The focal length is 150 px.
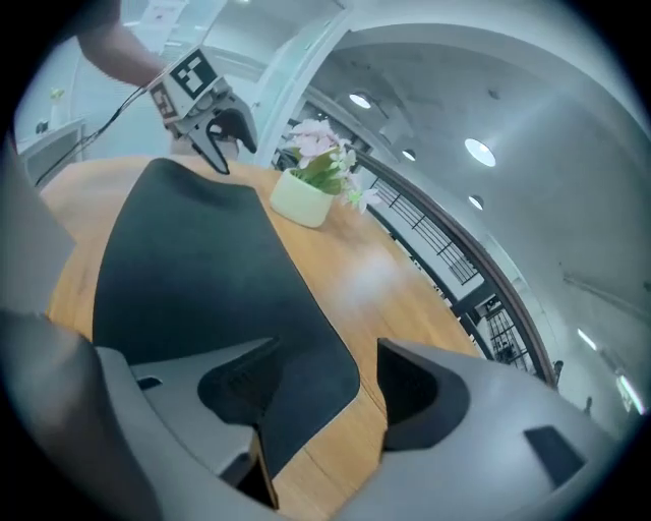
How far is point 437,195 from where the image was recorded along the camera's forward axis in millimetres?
4337

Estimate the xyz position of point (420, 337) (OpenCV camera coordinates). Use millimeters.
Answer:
(181, 150, 266)

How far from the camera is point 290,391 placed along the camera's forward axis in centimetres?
11.5

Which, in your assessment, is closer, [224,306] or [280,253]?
[224,306]

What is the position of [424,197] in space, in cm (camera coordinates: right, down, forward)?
(44.0, -30.5, 62.0)

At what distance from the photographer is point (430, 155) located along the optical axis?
12.772 feet

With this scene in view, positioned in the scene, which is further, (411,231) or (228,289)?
(411,231)

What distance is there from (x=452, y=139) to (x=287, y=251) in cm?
585.6

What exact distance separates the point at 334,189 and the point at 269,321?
0.21 m

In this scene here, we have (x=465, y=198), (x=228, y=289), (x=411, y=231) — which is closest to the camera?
(x=228, y=289)

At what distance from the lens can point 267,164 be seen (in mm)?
1526

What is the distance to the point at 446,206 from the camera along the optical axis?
4225 mm

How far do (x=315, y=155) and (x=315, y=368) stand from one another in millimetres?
306

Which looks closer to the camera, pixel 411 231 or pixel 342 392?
pixel 342 392

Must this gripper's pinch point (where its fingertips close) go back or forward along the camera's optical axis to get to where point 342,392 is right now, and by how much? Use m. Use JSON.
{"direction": "forward", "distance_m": 0.028}

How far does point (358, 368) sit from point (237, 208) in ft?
1.00

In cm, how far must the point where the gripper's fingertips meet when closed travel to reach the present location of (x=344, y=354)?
8.8

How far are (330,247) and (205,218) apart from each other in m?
0.22

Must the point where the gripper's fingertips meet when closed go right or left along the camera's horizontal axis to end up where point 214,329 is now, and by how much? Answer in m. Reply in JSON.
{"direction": "left", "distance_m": 0.100}

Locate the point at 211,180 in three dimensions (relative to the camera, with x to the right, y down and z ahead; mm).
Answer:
(-242, -167, 243)

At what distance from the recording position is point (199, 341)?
0.332ft

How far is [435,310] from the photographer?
1.253ft

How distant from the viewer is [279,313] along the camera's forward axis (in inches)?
6.38

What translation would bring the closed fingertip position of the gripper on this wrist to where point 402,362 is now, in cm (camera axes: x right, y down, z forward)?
(4.2, -0.4, -4.3)

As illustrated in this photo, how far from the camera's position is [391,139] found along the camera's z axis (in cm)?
359.9

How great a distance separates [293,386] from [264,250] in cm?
17.2

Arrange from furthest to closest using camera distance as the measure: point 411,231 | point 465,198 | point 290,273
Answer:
point 411,231 → point 465,198 → point 290,273
